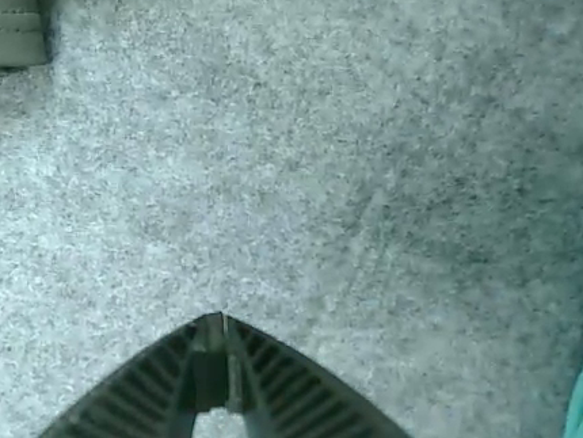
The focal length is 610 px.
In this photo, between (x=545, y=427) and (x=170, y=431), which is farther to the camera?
(x=545, y=427)

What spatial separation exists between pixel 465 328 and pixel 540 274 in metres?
0.03

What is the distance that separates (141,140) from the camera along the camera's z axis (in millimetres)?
215

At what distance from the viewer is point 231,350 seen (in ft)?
0.40

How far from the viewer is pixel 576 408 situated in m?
0.21

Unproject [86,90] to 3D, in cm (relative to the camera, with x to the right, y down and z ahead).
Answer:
(-7.3, -4.6, 21.5)

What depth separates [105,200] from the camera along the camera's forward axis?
217 mm

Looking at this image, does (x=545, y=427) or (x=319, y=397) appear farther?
(x=545, y=427)

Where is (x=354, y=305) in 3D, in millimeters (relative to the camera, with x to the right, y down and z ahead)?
(22, 31, 216)

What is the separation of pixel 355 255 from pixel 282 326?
1.42 inches

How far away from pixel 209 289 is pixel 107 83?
0.08 metres

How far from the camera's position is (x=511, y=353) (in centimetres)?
21.5

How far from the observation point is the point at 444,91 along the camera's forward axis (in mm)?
210

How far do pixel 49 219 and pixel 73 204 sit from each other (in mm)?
11

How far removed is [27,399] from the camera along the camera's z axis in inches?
8.73

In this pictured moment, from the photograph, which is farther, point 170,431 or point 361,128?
point 361,128

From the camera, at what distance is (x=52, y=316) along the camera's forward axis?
0.22 m

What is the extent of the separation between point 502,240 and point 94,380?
153mm

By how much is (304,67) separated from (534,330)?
12.0 centimetres

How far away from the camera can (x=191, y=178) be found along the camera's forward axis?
21.5 centimetres

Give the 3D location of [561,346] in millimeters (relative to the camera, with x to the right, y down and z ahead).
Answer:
(92, 44, 214)
